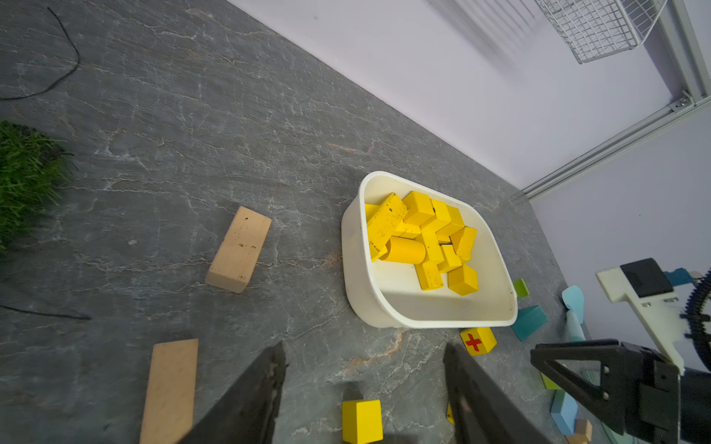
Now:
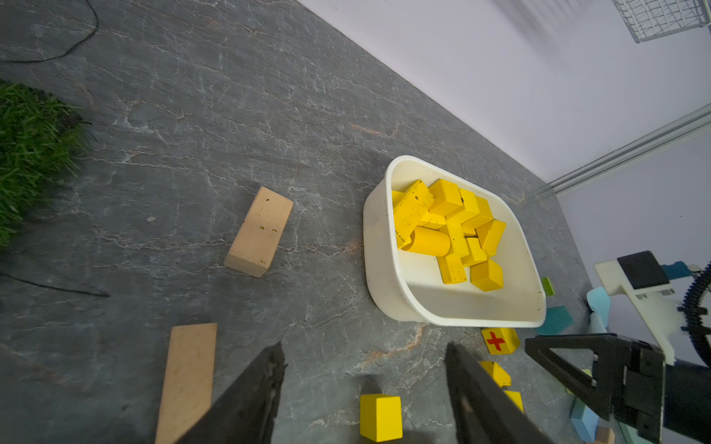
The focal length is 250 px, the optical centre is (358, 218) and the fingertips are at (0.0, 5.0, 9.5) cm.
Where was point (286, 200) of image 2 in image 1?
[264, 218]
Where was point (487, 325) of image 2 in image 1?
[462, 326]
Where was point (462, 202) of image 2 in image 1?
[434, 212]
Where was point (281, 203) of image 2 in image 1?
[260, 221]
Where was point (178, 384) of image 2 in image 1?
[160, 400]
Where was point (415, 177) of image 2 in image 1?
[389, 191]
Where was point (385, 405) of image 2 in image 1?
[365, 409]
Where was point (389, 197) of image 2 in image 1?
[362, 210]
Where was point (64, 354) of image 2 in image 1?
[45, 377]
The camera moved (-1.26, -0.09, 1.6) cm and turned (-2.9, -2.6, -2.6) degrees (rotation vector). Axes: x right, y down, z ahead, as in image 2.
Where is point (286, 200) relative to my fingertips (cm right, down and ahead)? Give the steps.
In image 1: (264, 218)
Lens distortion: small
With the camera's turn undone = (264, 218) rotated by (2.9, 2.6, 2.6) degrees = (277, 201)
Parallax in x = 277 - 286 = -9 px, too small to triangulate
Depth ≈ 21.1 cm
Right of the camera = (x - centre x) * depth / focal length = (286 - 358) * 21.1 / 250 = -6.1 cm
Down from the camera = (y - centre y) * depth / focal length = (200 - 218) * 21.1 / 250 = -1.5 cm
Offset = (right, down, depth) - fingertips = (-6.1, -1.5, 21.1) - (0.0, 5.0, 9.5) = (-6.1, -6.5, 11.6) cm
Between the fingers? no
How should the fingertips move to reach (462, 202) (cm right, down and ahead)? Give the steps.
In image 1: (434, 212)
Lens distortion: small
With the camera's turn undone = (434, 212) rotated by (2.9, 2.6, 2.6) degrees = (447, 203)
Parallax in x = 447 - 462 = -15 px
Pixels from centre = 447 - 358 = 89 px
Depth = (focal length * move right - pixels from centre * move ahead) / parallax = (250 * (-1.26) - 89 * 1.6) / (-15) = (-315 - 142.4) / (-15) = -457.4 / (-15) = 30.5 cm
Right of the camera ≈ 12.7 cm
Down from the camera ≈ -1.8 cm
Offset = (right, down, depth) - fingertips = (12.7, -1.8, 30.5) - (0.0, 5.0, 9.5) = (12.7, -6.8, 21.0) cm
Between the fingers? no
